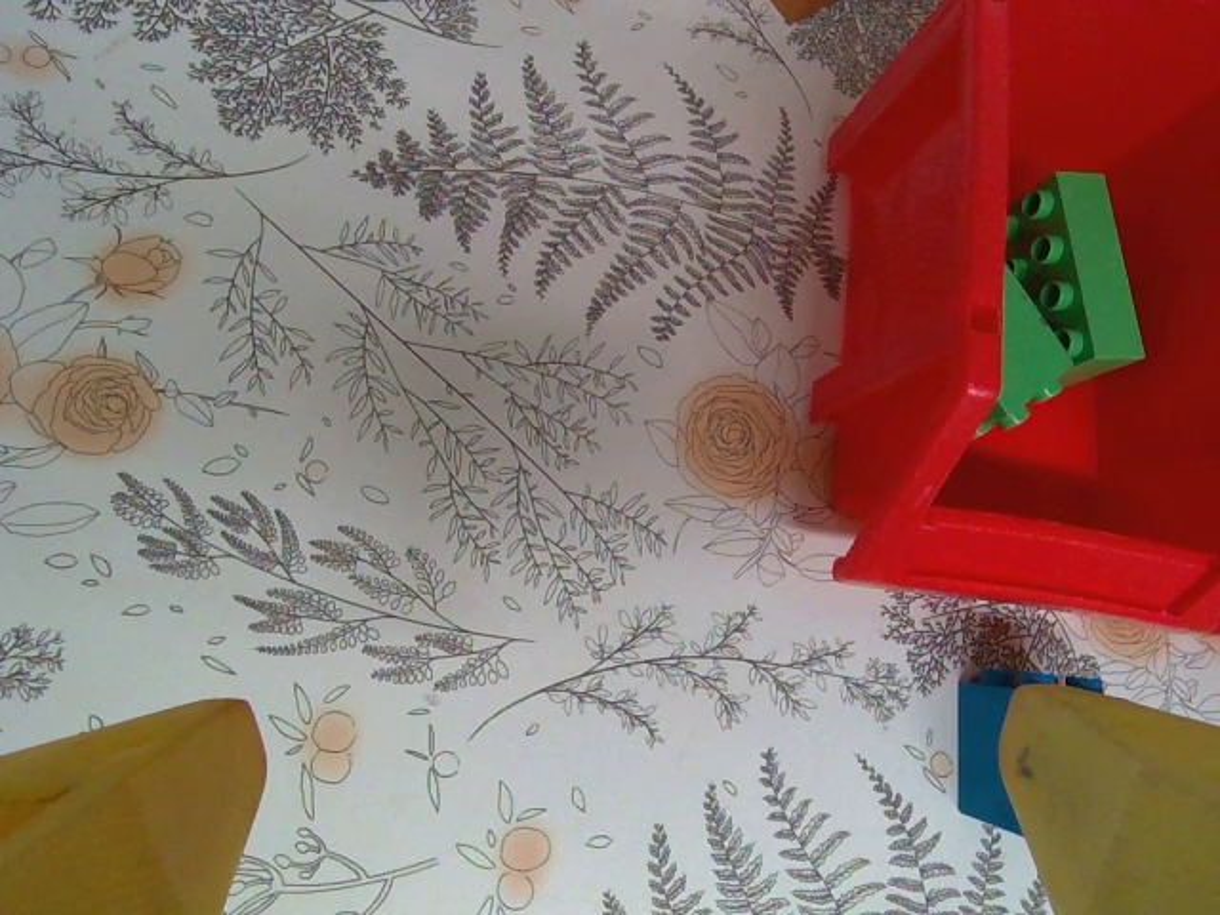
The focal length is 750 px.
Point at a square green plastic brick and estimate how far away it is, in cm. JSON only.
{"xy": [1064, 252], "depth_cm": 23.5}
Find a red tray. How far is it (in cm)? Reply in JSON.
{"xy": [1087, 509], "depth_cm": 25.1}
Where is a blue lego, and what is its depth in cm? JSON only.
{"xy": [984, 696], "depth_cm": 21.9}
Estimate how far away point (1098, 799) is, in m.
0.076
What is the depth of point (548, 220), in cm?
23.0
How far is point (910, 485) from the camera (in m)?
0.174
